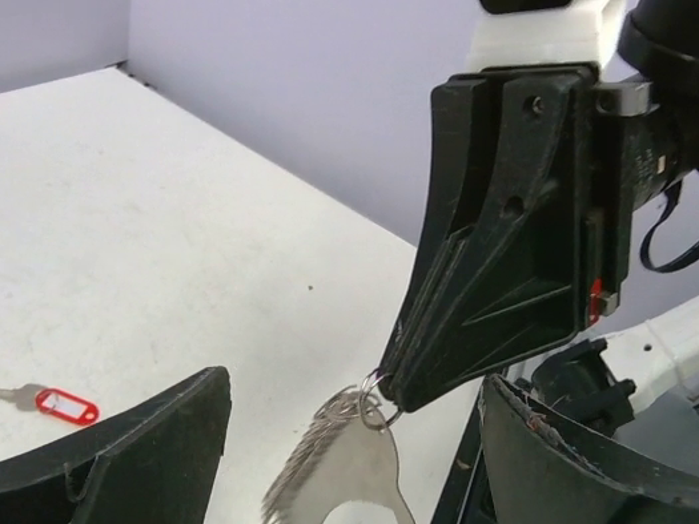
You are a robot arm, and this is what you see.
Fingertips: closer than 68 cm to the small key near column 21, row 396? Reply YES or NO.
YES
